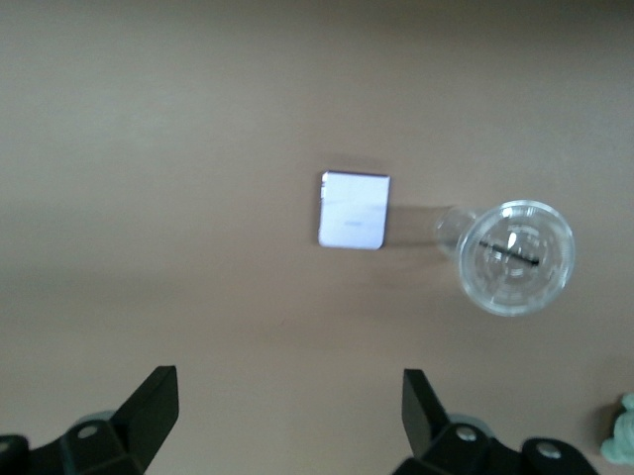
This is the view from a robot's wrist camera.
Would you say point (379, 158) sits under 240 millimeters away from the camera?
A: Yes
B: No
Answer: B
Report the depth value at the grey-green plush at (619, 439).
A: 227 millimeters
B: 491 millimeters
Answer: B
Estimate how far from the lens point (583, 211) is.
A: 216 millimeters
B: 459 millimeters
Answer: B
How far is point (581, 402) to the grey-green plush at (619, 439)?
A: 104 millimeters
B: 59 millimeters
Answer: B
